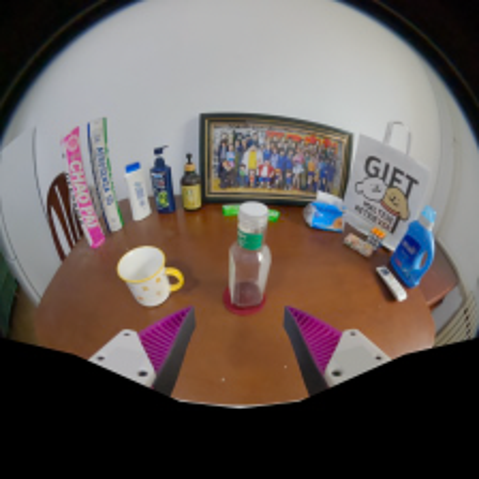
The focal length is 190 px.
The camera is 322 millimetres above the table.
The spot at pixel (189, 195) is 67 millimetres above the table.
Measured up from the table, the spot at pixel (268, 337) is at 0 millimetres.
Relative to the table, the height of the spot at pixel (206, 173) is 119 millimetres.
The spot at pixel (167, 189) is 92 millimetres above the table.
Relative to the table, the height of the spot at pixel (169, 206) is 29 millimetres.
